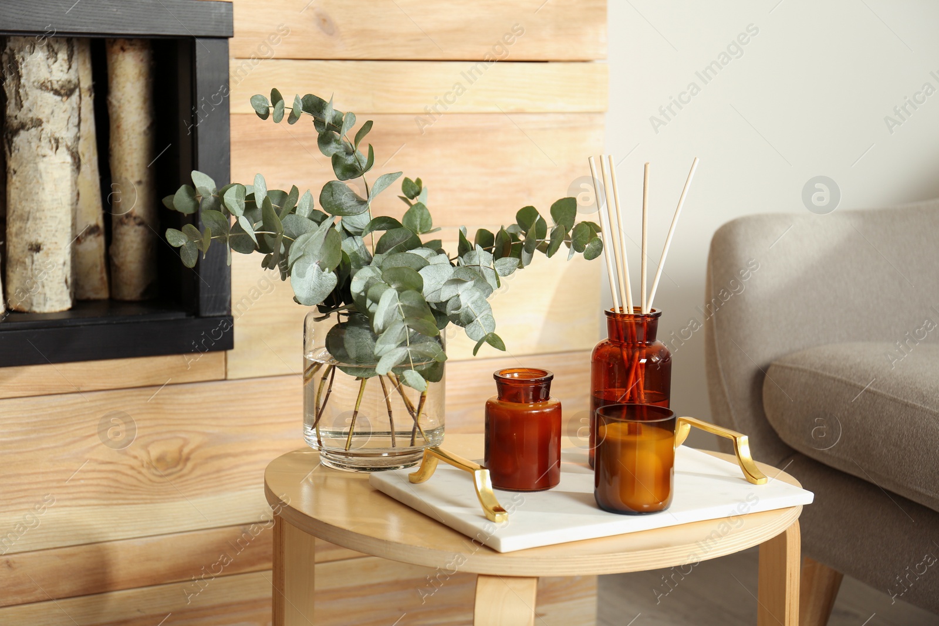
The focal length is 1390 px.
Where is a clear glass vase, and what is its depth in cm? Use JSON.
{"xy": [364, 399], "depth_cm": 125.4}
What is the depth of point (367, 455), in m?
1.260
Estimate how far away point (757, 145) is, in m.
2.043
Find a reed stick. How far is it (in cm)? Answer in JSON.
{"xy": [622, 237], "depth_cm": 121.8}
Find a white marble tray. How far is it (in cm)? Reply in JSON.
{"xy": [580, 506], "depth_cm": 114.7}
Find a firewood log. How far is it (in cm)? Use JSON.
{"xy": [132, 169], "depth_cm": 153.6}
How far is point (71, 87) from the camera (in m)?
1.486
